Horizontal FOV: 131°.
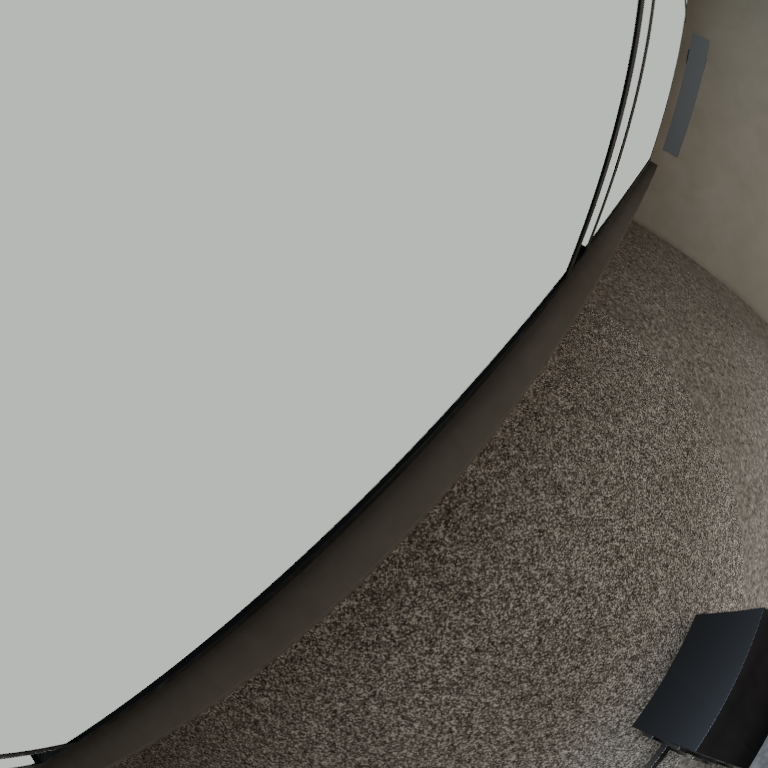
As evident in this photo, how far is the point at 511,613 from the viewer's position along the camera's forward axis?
1.031 m

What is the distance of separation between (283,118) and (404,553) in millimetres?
1346

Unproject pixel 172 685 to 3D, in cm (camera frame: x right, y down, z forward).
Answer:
(-39.7, 56.6, 35.6)

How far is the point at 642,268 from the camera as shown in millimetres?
2153

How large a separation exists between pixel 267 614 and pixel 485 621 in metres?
0.967

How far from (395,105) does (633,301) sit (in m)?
2.592

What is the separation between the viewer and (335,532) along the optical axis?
50.7cm

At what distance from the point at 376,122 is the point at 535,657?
61.01 inches

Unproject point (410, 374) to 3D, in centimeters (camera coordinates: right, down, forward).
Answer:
(2.8, -1.0, 34.9)

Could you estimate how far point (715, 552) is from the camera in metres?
0.977

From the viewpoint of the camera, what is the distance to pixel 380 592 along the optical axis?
111.7 centimetres

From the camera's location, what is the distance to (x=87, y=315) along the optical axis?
0.085 metres

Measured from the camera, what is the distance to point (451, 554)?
3.890 ft

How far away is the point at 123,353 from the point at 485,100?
25.8 centimetres

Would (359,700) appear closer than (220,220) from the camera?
No

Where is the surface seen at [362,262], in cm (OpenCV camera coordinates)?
(-1.3, -7.1, 18.8)

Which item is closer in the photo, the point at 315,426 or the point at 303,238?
the point at 303,238

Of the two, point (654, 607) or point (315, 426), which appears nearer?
point (315, 426)

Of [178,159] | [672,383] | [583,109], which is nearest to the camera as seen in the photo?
[178,159]

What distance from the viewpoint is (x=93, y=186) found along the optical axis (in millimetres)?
63

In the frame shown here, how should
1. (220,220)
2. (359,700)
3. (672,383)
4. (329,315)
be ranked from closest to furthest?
1. (220,220)
2. (329,315)
3. (359,700)
4. (672,383)

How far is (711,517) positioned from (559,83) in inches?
81.63

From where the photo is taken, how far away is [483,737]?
73.4cm
